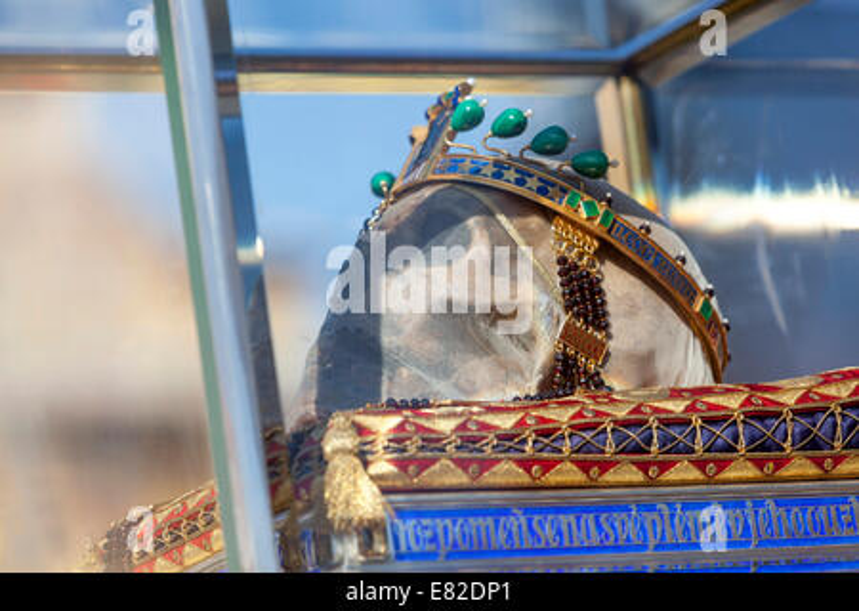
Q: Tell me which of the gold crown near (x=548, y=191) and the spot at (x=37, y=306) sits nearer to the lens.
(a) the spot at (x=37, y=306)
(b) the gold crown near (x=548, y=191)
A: (a)
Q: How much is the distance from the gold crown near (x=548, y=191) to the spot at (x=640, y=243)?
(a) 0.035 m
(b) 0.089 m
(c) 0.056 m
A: (c)
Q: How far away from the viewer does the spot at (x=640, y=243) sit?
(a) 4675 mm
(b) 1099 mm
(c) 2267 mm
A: (b)
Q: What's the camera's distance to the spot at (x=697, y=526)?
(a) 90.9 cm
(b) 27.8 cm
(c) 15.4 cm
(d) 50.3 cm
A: (a)
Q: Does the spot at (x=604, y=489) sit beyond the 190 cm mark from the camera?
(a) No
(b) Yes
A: (a)
